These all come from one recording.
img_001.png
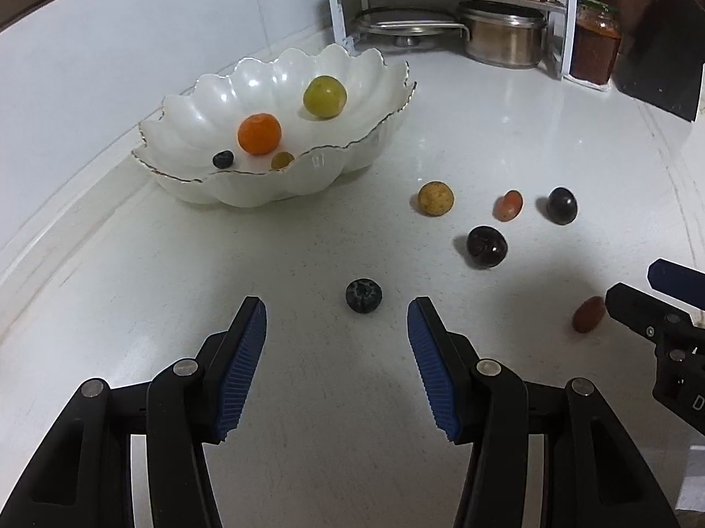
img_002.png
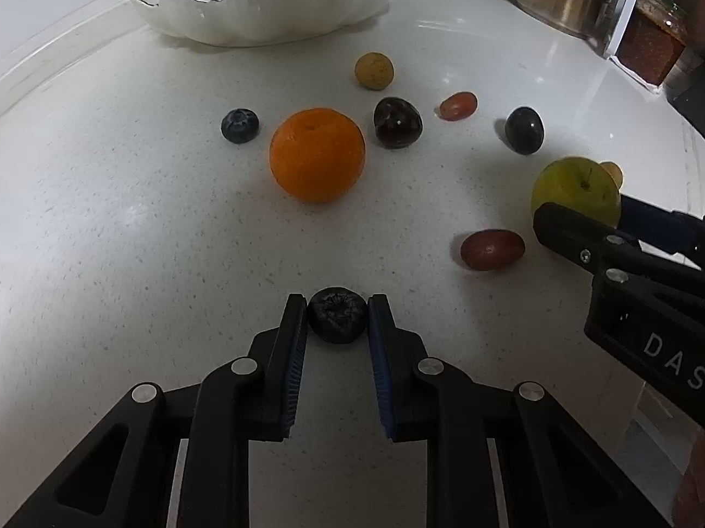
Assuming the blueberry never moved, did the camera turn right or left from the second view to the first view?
left
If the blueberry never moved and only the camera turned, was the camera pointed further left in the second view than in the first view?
no
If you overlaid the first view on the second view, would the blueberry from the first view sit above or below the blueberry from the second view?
below
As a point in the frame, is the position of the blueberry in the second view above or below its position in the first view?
above
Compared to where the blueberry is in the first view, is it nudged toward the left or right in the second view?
left
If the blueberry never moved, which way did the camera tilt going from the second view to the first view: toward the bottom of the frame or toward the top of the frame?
toward the top of the frame
